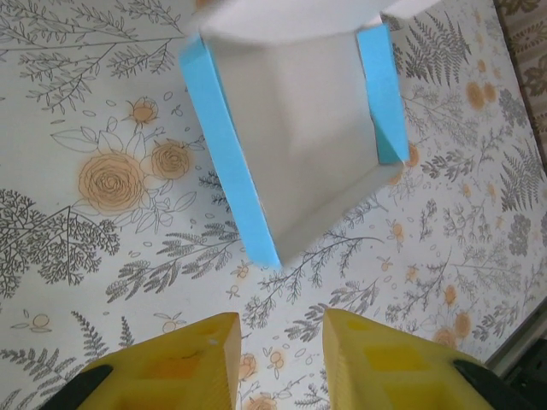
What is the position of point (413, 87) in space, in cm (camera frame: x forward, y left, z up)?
(38.9, -16.1, 13.9)

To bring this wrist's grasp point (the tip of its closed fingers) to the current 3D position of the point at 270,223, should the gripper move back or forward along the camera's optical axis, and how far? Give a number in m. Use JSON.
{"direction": "forward", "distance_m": 0.136}

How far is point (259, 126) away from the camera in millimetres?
224

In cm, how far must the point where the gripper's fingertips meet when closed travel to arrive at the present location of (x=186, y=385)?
3.9

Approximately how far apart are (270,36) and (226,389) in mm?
216

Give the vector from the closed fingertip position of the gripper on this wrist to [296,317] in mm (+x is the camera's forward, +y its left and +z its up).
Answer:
(179, -14, -57)

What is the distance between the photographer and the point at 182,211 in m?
0.24

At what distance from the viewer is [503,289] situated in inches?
16.80

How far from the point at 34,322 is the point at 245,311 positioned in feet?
0.43

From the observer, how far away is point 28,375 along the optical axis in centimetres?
18.5

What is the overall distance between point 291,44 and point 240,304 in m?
0.20

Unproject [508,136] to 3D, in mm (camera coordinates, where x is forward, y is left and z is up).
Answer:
(484, -340, 102)

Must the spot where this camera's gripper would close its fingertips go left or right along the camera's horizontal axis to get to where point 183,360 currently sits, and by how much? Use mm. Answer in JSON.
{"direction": "left", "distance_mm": 22}

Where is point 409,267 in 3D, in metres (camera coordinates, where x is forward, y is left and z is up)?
(0.346, -0.139, -0.065)

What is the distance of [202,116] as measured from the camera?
7.22 inches

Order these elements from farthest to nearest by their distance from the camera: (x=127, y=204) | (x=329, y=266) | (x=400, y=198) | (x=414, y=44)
(x=414, y=44), (x=400, y=198), (x=329, y=266), (x=127, y=204)

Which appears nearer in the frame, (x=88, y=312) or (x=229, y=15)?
(x=229, y=15)

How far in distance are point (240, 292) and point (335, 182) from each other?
120mm

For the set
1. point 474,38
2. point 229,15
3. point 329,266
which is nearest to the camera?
point 229,15

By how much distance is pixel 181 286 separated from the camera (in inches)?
9.12

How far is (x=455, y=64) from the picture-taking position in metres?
0.44

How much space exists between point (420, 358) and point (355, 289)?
0.25 meters

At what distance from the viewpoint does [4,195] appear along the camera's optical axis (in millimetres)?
190

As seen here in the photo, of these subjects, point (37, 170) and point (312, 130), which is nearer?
point (37, 170)

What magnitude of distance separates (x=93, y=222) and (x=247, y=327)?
0.13 m

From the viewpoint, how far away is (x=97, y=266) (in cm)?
20.8

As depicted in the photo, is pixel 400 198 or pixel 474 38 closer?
pixel 400 198
